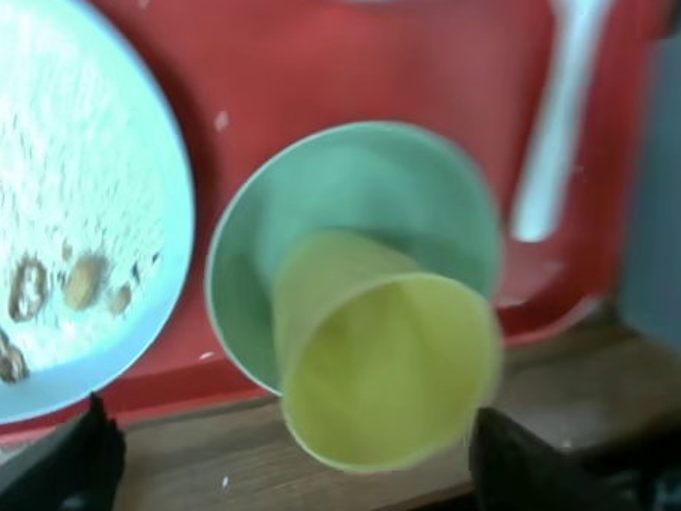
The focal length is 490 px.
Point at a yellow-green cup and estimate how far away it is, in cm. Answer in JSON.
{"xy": [363, 394], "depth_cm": 19.2}
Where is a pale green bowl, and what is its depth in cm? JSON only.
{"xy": [377, 179], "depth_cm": 21.8}
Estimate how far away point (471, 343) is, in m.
0.169
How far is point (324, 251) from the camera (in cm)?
20.0
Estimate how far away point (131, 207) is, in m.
0.204
